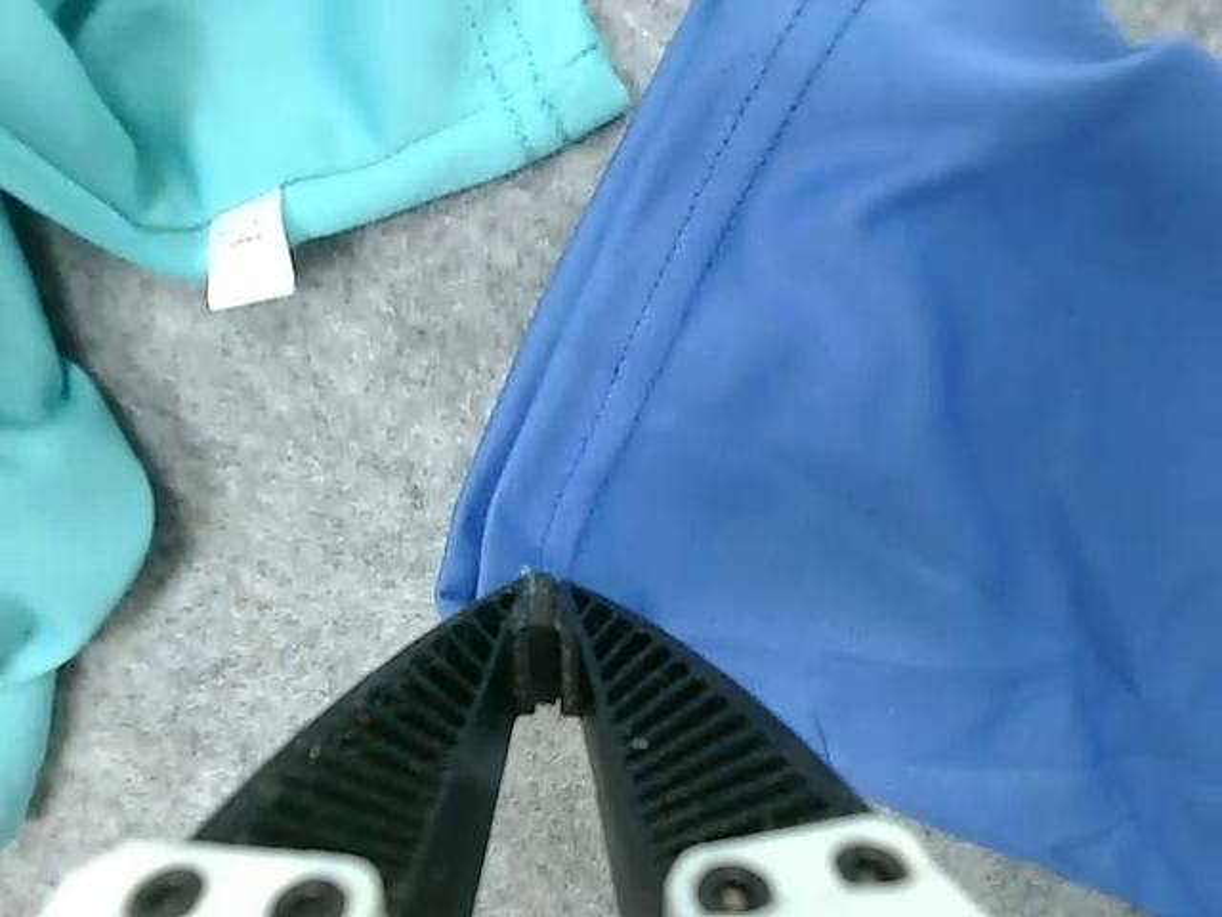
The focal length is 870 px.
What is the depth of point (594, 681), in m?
0.104
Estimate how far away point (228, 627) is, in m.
0.175
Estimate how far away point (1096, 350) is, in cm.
14.7
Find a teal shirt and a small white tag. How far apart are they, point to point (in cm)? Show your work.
Teal shirt: at (155, 115), depth ≈ 14.3 cm
Small white tag: at (252, 272), depth ≈ 14.1 cm
Difference across the image ≈ 3.1 cm
Depth difference = 14.3 - 14.1 = 0.2 cm
Distance = √(difference across the image² + depth difference²) = √(3.1² + 0.2²) = 3.1 cm
